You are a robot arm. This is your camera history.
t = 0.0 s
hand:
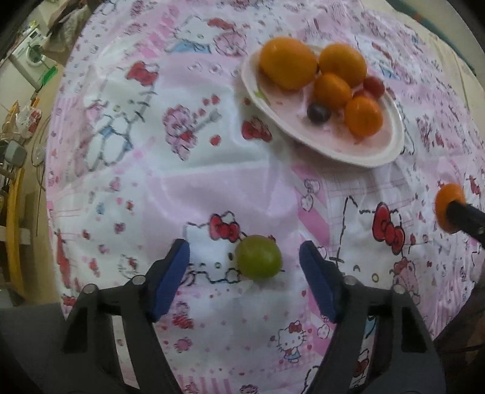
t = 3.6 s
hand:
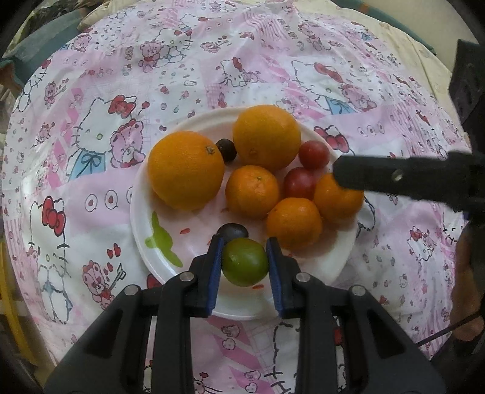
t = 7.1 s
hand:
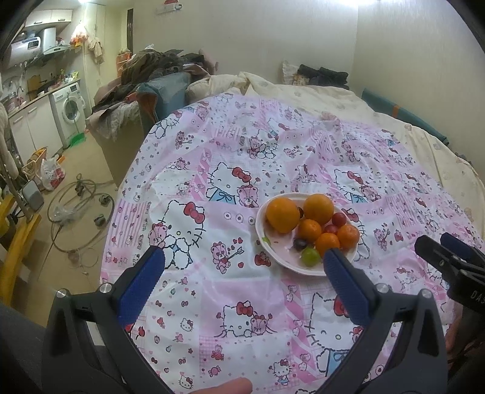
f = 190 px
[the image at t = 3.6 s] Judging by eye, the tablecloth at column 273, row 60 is 25 centimeters from the camera.
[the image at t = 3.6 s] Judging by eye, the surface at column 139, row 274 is 12 centimeters from the camera.
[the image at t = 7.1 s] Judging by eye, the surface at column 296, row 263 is 28 centimeters from the camera.
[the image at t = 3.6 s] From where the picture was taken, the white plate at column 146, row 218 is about 14 centimeters away.
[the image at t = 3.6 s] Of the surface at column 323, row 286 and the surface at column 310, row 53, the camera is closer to the surface at column 323, row 286.
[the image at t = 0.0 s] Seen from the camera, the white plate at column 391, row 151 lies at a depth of 14 centimeters.
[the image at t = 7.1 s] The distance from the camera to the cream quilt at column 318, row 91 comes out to 115 centimeters.
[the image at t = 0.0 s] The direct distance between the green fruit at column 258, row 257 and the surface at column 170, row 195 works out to 8 centimeters.
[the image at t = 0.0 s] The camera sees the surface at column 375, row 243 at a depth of 14 centimeters.
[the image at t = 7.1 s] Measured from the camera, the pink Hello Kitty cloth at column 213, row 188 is 38 centimeters away.
